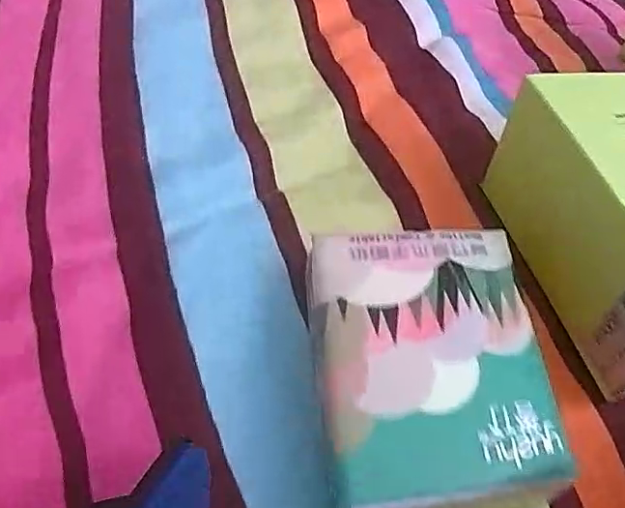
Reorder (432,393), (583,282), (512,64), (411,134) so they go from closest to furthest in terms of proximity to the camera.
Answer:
(432,393), (583,282), (411,134), (512,64)

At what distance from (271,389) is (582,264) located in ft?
0.279

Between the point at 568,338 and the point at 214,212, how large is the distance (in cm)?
10.8

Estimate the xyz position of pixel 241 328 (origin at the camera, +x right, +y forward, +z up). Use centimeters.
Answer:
(-1.8, 15.1, -1.9)

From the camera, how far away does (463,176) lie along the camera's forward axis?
0.188 meters

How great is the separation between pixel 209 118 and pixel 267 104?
0.021 meters

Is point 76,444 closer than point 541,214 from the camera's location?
Yes

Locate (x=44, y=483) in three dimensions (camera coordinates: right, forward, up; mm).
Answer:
(-66, 123, -52)

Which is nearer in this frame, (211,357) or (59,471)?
(59,471)

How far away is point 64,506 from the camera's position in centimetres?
12.1

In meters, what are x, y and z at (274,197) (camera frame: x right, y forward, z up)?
(-0.011, 0.177, 0.017)

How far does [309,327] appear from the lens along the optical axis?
14.4 cm

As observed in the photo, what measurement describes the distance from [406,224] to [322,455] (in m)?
0.074

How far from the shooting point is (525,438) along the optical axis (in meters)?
0.115

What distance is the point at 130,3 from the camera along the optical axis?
23.4 cm

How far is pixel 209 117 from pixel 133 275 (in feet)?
0.211

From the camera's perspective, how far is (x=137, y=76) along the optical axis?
0.673ft

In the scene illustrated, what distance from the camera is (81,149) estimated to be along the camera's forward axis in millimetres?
183

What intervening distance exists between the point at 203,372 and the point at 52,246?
61 millimetres

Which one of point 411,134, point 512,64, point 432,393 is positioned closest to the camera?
point 432,393

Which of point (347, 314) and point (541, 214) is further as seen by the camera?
point (541, 214)

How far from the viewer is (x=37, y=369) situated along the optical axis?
14.0 cm

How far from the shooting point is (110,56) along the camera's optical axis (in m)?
0.212
